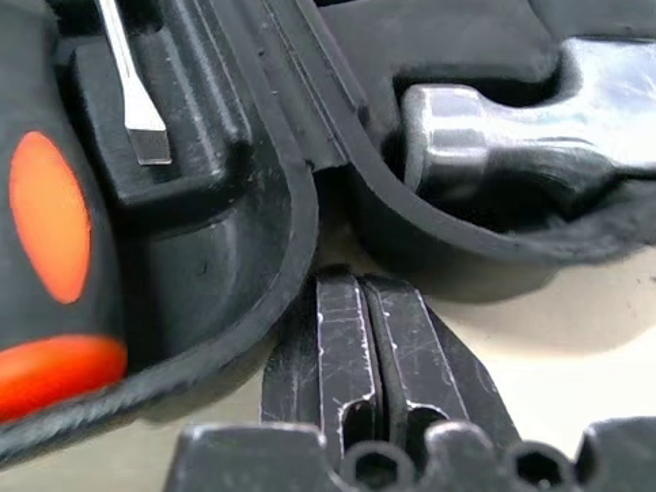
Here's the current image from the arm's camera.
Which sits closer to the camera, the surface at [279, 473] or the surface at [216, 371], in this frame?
surface at [279, 473]
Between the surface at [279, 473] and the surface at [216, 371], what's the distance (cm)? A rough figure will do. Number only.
3
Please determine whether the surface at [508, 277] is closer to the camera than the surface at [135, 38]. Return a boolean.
True
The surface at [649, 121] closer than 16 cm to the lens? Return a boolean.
True
